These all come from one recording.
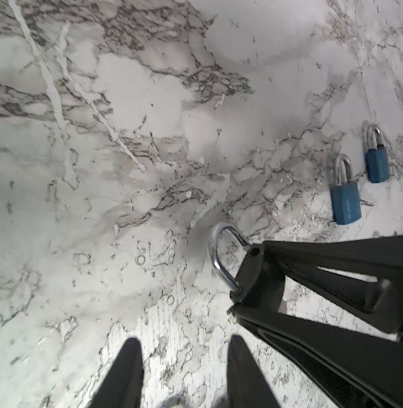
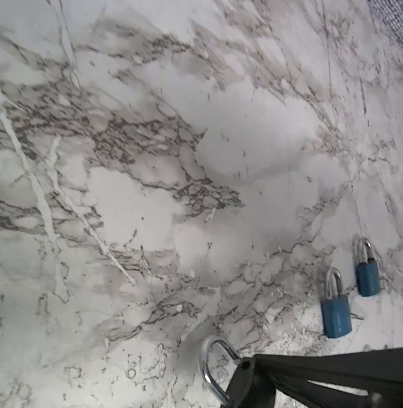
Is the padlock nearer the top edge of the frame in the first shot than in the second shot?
yes
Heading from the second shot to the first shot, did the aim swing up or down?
down
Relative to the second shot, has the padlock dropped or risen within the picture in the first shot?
risen
